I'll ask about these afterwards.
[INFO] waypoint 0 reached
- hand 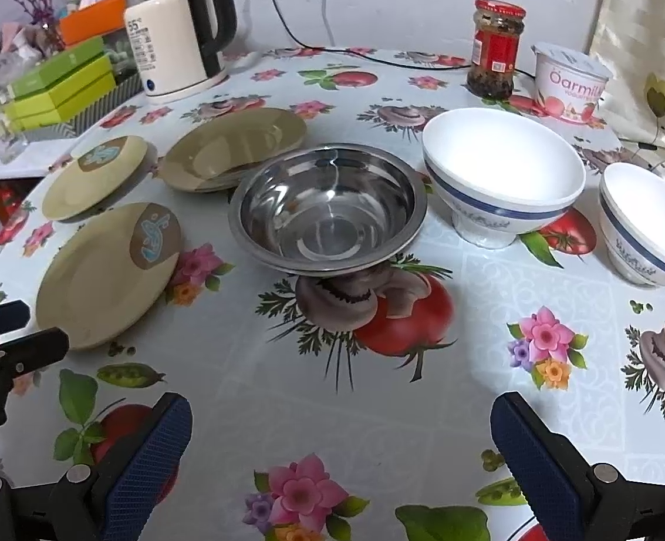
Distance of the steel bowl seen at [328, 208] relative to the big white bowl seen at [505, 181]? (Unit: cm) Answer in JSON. {"result_cm": 13.8}
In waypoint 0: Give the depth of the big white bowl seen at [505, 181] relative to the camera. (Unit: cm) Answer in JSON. {"result_cm": 24.4}
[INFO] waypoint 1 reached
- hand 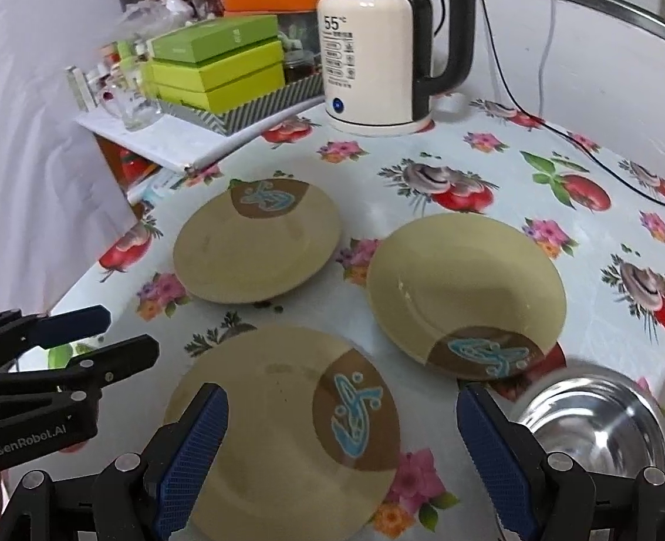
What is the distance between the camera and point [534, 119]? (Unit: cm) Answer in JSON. {"result_cm": 44.7}
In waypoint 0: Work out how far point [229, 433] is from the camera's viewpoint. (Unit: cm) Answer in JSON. {"result_cm": 17.7}
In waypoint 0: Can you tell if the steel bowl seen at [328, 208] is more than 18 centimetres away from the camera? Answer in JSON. {"result": true}
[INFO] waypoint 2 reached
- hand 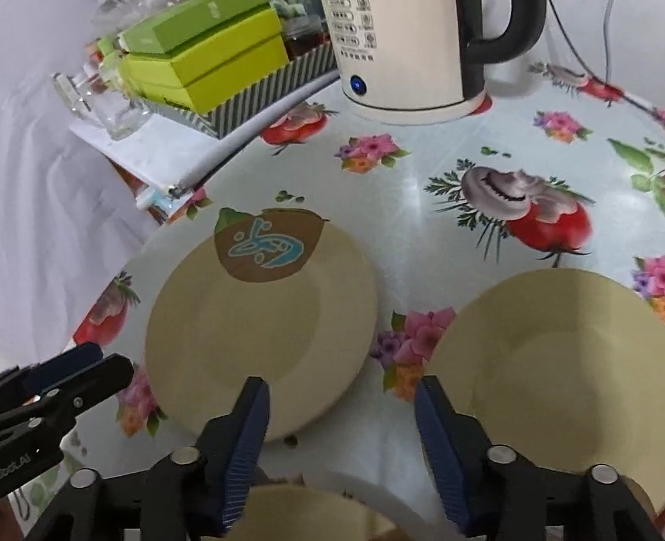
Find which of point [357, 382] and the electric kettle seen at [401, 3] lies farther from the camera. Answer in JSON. {"result": "electric kettle seen at [401, 3]"}
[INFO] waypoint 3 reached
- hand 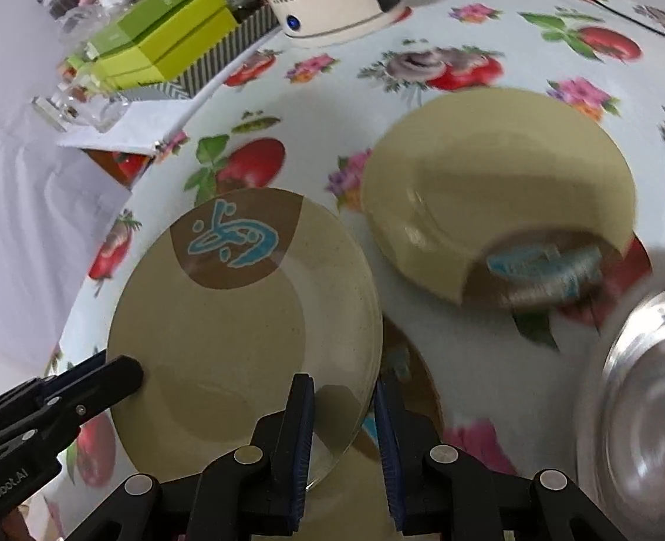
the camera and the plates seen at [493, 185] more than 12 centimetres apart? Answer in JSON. {"result": true}
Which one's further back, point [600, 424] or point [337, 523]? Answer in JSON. {"result": "point [337, 523]"}
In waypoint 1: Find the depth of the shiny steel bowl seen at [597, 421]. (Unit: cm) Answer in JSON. {"result_cm": 16.6}
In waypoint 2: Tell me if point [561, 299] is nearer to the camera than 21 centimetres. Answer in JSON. {"result": true}
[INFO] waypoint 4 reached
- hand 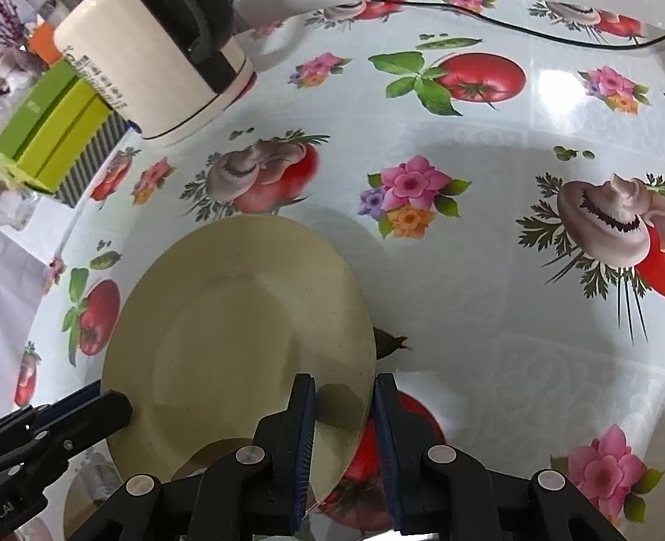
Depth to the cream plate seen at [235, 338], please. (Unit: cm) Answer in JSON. {"result_cm": 15.5}
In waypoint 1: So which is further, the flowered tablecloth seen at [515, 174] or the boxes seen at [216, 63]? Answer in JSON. {"result": "boxes"}
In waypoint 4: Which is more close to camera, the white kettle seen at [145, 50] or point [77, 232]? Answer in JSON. {"result": "white kettle seen at [145, 50]"}
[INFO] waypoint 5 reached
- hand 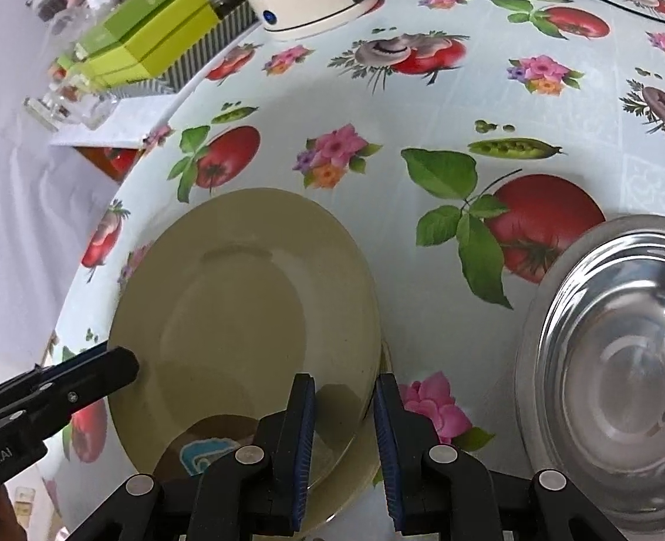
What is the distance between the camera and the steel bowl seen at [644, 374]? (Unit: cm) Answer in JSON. {"result_cm": 11.2}
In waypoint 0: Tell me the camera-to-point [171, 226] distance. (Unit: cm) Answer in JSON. {"result_cm": 26.9}
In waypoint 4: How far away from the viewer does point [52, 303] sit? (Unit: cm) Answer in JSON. {"result_cm": 30.1}
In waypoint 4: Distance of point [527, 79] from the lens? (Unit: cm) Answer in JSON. {"result_cm": 20.2}
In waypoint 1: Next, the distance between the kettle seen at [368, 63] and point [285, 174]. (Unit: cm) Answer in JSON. {"result_cm": 16.1}
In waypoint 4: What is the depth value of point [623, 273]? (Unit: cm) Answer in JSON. {"result_cm": 13.1}
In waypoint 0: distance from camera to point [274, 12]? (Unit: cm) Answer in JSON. {"result_cm": 63.0}
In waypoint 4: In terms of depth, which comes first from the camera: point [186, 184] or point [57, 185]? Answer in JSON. {"result": "point [186, 184]"}
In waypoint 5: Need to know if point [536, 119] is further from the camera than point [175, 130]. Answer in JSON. {"result": false}
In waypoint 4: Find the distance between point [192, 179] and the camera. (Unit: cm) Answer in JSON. {"result_cm": 27.8}
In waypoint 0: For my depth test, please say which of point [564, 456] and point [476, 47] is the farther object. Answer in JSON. {"result": "point [476, 47]"}
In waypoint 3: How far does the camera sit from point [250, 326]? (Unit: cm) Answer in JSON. {"result_cm": 15.2}
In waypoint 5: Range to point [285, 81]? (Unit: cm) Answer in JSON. {"result_cm": 30.5}
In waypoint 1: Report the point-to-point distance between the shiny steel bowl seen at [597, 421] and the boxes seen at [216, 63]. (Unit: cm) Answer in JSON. {"result_cm": 58.1}
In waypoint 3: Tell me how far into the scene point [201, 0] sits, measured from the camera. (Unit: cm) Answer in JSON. {"result_cm": 36.8}
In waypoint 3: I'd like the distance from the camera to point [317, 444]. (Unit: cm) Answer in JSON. {"result_cm": 11.6}
